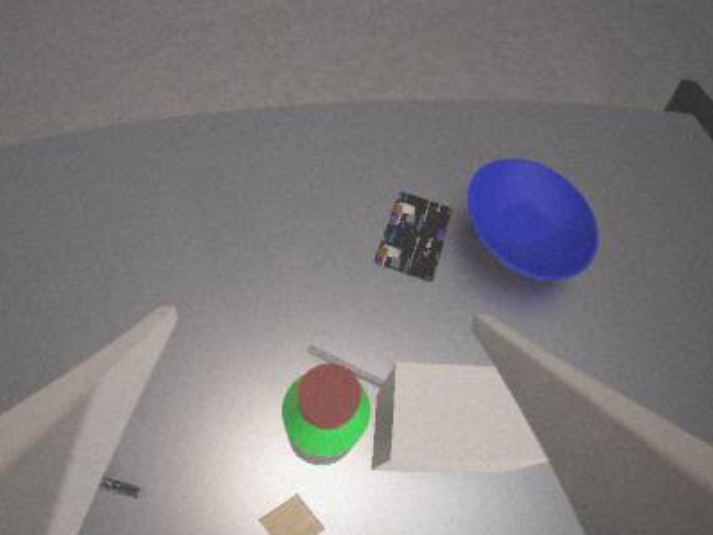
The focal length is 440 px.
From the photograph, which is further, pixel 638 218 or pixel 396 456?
pixel 638 218

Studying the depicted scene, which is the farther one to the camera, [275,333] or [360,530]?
[275,333]

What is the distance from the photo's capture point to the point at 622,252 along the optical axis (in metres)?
0.411

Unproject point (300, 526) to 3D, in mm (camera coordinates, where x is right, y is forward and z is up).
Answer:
(-28, 241, -161)

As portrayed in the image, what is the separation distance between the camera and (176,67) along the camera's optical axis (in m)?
1.992

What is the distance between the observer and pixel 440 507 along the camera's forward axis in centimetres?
28.3

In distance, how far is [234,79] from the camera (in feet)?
6.395

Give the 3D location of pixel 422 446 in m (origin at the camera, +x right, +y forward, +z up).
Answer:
(0.039, 0.231, -0.098)

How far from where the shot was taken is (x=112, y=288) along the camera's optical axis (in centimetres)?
34.2

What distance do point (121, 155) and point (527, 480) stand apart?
0.496m

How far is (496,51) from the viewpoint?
7.462ft

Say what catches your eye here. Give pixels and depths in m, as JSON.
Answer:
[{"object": "bolt", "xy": [121, 489], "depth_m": 0.252}, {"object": "block", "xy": [449, 422], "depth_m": 0.239}, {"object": "bottle", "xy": [325, 408], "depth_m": 0.195}, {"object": "bowl", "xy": [532, 219], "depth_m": 0.415}, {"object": "card", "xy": [413, 237], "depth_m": 0.395}]

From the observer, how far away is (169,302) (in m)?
0.342

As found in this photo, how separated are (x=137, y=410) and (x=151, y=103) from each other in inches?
76.82

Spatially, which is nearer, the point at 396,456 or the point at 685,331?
the point at 396,456

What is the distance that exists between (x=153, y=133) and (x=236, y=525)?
1.322 feet

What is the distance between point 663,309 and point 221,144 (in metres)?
0.494

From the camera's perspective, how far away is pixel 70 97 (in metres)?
1.845
